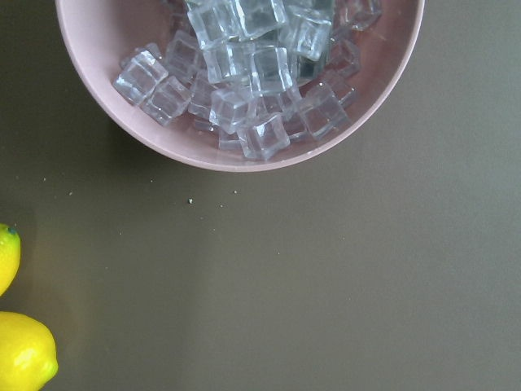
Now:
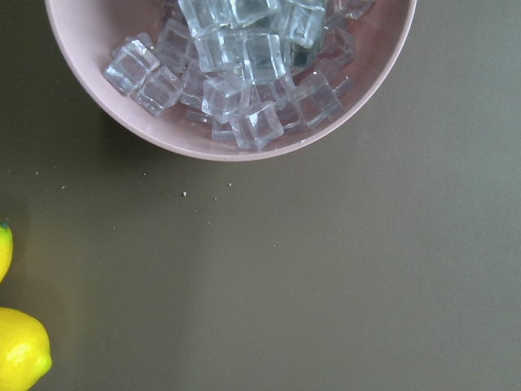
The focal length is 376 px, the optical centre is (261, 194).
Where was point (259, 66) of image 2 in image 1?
[266, 78]
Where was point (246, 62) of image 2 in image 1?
[253, 74]
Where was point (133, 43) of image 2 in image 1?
[142, 54]
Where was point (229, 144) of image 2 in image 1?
[236, 153]
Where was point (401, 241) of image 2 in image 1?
[405, 250]
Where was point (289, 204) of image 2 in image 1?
[294, 211]
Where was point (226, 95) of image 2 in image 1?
[234, 106]
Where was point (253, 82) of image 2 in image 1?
[261, 94]
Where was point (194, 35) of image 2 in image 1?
[202, 47]
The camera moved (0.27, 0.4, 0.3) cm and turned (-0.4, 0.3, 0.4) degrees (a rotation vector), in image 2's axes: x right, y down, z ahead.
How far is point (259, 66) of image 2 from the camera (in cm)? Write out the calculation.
Match in image 1: (266, 78)
Lens distortion: small
Without the rotation = (266, 78) rotated by (0.4, -0.3, -0.4) degrees = (263, 75)
Parallax in y = 75 − 66 = 9 px, too small to triangulate
Estimated depth ≈ 21.7 cm
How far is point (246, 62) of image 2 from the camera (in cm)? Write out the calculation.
Match in image 1: (253, 74)
Lens distortion: small
Without the rotation = (253, 74) rotated by (0.4, -0.3, -0.4) degrees = (250, 71)
Parallax in y = 71 − 62 = 9 px, too small to triangulate
Estimated depth ≈ 21.8 cm
